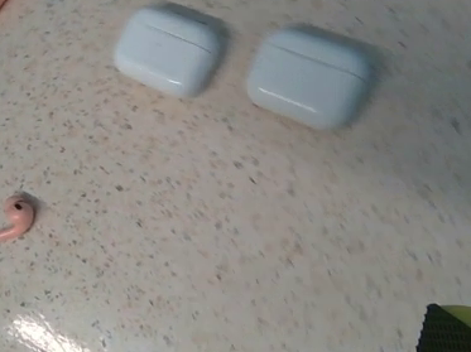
### Suppose the earbud seen at (20, 211) gets nudged to the right in the picture; would it end up more centred?
yes

### If this photo were mirrored horizontally, on which side of the earbud seen at (20, 211) would the gripper appear, left or right?
left

